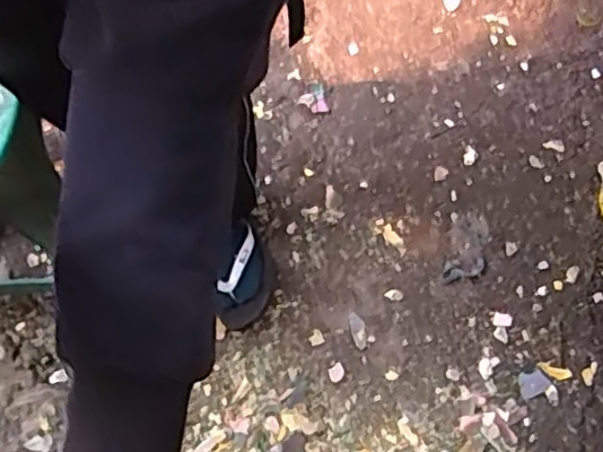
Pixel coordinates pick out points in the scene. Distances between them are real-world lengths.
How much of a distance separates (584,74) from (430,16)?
0.302 m

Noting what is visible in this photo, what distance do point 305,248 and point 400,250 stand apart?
16.2cm

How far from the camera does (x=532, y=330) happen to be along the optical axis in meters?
1.157

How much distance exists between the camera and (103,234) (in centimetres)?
36.5

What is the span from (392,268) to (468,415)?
0.898 feet

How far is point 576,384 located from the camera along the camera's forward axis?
1137 mm

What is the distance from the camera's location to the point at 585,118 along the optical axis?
48.96 inches

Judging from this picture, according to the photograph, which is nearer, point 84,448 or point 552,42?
point 84,448

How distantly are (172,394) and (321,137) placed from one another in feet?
3.098

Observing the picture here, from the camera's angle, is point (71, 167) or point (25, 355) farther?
point (25, 355)

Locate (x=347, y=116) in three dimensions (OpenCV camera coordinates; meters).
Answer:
(0.085, -0.195, 1.273)

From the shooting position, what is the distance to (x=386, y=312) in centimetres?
117.1

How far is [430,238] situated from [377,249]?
9.4 cm

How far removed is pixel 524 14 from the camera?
4.276 ft

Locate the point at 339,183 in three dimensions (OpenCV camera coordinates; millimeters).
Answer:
(68, -73, 1236)

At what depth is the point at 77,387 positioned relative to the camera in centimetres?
37.6

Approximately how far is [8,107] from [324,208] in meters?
0.549

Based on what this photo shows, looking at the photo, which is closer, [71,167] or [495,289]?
[71,167]

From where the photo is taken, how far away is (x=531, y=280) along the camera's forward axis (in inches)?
46.19

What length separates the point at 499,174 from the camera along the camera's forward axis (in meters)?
1.227

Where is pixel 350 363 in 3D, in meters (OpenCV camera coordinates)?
(0.083, 0.228, 1.155)
